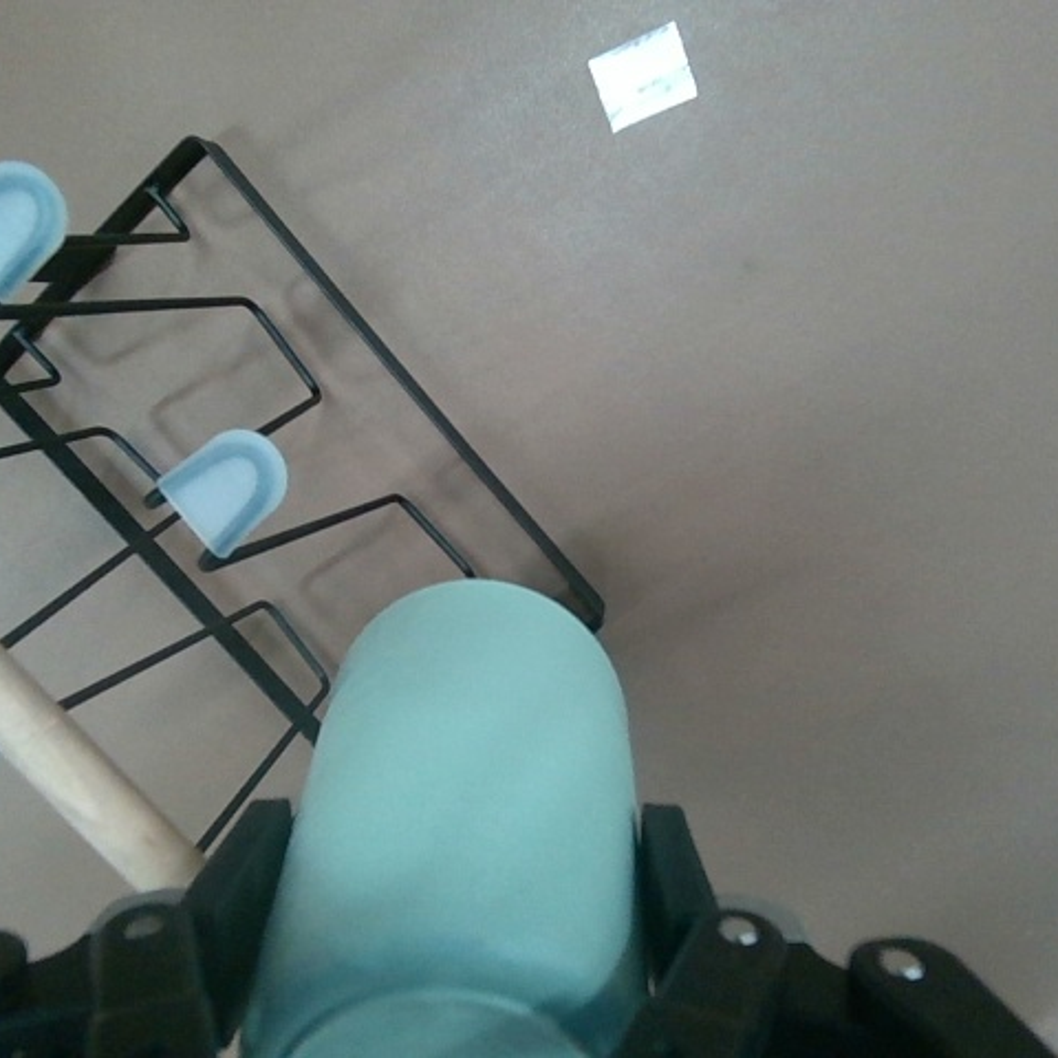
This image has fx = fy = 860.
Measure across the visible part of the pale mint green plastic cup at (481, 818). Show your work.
True span ≈ 5.5 cm
Opposite edges: (298, 818), (633, 818)
Apparent span = 633 - 298 = 335 px
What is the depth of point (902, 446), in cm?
30.2
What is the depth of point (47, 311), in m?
0.295
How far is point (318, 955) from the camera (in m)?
0.113
